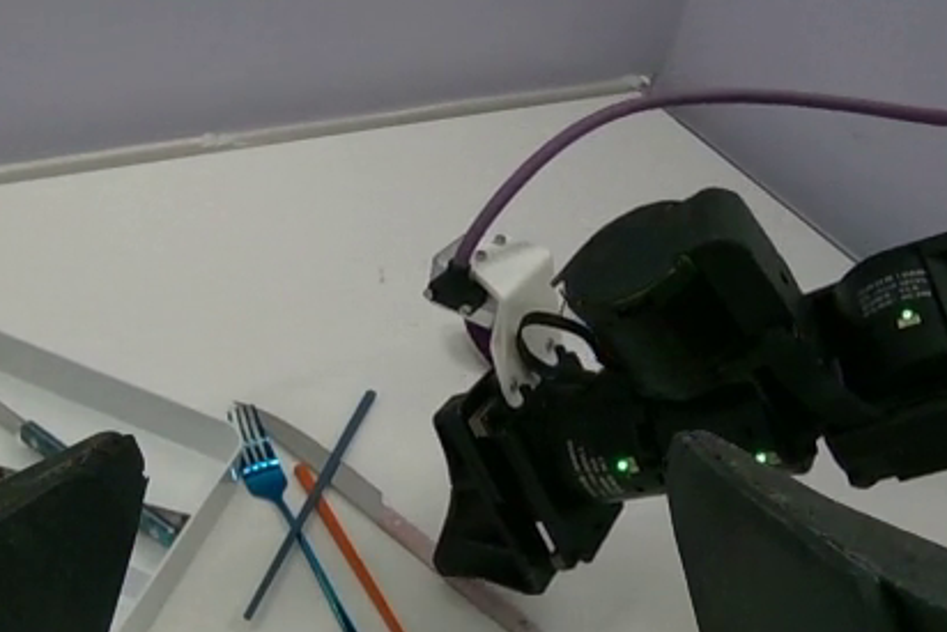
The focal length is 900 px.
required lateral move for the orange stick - Left.
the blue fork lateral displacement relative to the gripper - 99 mm left.
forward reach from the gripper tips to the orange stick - 200 mm.
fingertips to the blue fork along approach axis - 202 mm.
